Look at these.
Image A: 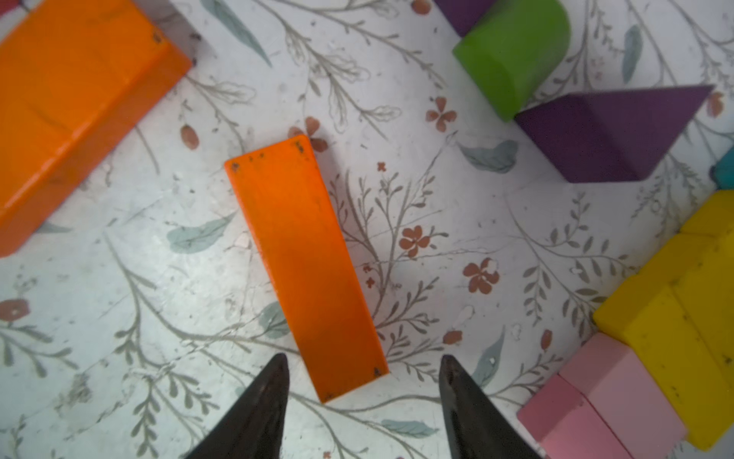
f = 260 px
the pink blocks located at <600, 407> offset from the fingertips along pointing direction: 0.8 centimetres
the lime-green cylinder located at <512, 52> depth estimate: 8.9 centimetres
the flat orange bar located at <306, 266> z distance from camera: 9.0 centimetres
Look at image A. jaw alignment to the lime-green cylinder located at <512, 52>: 5.1 centimetres to the right, 9.8 centimetres up
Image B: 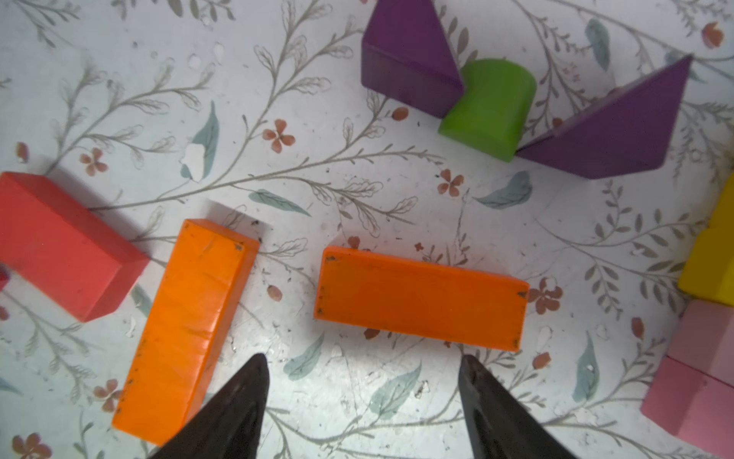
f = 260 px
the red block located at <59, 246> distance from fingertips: 13.6 centimetres
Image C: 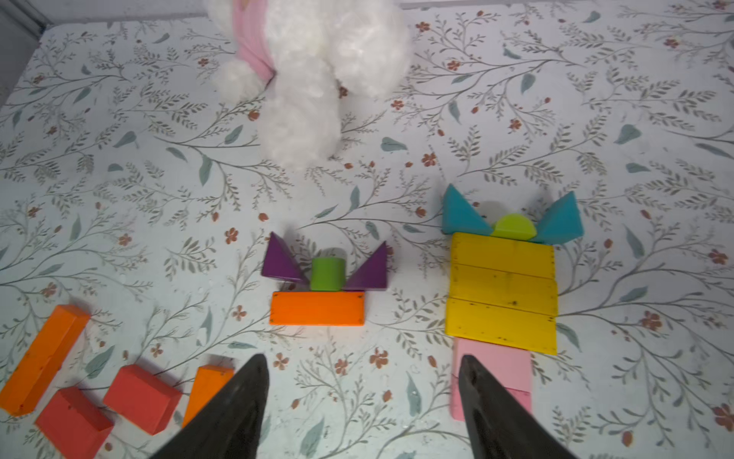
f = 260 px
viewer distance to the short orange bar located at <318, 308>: 24.2 centimetres
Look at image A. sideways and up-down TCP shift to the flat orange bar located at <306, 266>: 2.1 centimetres to the left, 3.5 centimetres up
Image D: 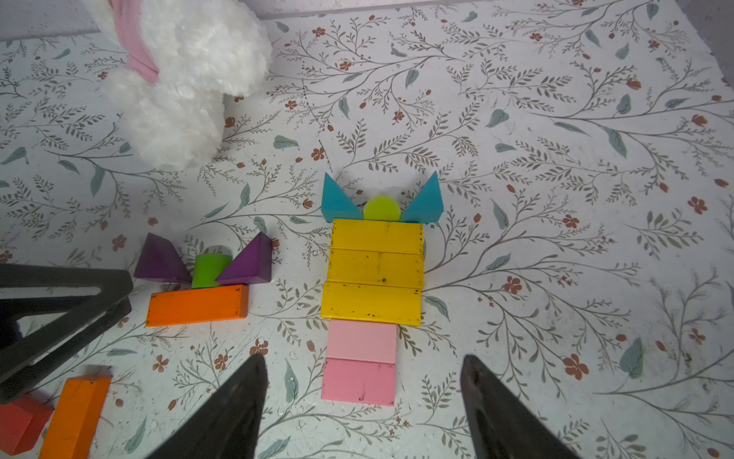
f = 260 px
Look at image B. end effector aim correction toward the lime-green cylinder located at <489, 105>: 5.1 centimetres to the right, 8.2 centimetres up
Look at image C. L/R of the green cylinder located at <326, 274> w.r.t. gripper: Left
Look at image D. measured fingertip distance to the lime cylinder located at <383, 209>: 16.6 centimetres
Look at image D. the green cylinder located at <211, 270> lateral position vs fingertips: 15.1 centimetres to the left
